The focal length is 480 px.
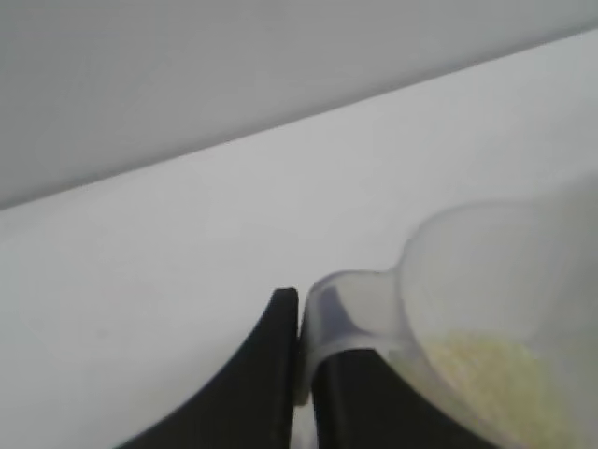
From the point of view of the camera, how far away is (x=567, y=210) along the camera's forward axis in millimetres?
256

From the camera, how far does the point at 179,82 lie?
1.102 ft

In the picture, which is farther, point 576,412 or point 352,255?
point 352,255

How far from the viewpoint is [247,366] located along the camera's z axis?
0.274ft

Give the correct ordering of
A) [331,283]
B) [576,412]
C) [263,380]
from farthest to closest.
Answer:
[331,283] > [576,412] > [263,380]

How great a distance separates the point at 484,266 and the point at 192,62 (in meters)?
0.229

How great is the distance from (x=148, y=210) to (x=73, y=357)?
11.0 cm

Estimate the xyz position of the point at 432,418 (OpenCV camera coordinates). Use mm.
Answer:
(18, 29, 69)

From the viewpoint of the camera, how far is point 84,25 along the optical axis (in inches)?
11.60

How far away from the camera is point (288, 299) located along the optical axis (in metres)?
0.111

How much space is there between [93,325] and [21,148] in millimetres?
148

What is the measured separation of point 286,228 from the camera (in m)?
0.284

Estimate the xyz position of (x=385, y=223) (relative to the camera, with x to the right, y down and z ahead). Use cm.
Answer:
(4.5, 0.6, 27.3)

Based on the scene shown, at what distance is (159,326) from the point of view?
0.801ft

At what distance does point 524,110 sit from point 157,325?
0.276 m

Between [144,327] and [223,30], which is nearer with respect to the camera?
[144,327]

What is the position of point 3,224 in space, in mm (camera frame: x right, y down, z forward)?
(-208, 9, 336)

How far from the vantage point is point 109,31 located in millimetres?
301

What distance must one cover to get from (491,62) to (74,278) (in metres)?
0.354

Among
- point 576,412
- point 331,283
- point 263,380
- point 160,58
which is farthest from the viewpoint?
point 160,58

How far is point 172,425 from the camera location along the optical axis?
0.065 metres

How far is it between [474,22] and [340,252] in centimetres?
24.9

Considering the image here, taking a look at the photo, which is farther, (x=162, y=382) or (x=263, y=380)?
(x=162, y=382)
